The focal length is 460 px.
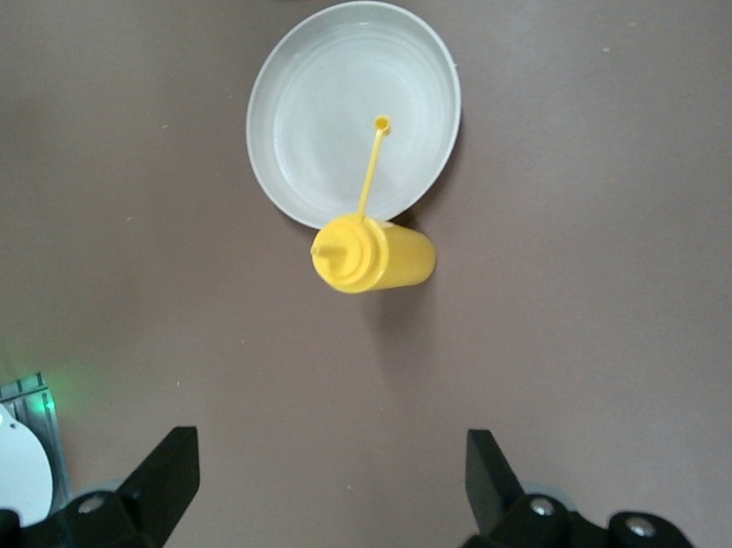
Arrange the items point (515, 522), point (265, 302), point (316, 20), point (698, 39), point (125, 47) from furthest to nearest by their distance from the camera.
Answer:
point (125, 47)
point (265, 302)
point (316, 20)
point (698, 39)
point (515, 522)

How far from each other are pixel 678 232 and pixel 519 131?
0.460 feet

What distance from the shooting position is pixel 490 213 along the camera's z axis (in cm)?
37.9

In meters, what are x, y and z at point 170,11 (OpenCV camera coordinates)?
(-0.211, -0.285, 0.491)

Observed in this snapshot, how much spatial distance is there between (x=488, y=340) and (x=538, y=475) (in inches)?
4.54

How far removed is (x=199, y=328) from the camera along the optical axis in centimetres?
48.3

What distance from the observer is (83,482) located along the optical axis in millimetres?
544

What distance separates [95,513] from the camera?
0.334 ft

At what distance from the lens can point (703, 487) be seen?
1.086ft

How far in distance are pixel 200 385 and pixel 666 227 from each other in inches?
17.77

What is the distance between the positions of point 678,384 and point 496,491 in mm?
298

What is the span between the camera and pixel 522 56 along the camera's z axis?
14.54 inches

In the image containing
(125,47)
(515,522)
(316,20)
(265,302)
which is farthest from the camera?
(125,47)

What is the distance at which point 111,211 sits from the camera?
20.60 inches

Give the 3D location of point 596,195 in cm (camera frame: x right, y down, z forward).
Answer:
(17.8, -6.1, 35.2)

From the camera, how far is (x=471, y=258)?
0.385 meters

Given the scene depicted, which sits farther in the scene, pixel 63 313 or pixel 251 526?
pixel 63 313

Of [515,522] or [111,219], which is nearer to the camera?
[515,522]

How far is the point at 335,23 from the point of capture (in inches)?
15.92

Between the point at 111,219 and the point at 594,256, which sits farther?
the point at 111,219

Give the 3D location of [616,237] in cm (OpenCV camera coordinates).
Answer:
(19.2, -2.8, 34.7)

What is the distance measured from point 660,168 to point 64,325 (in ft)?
2.098

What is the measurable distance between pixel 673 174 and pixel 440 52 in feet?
0.659
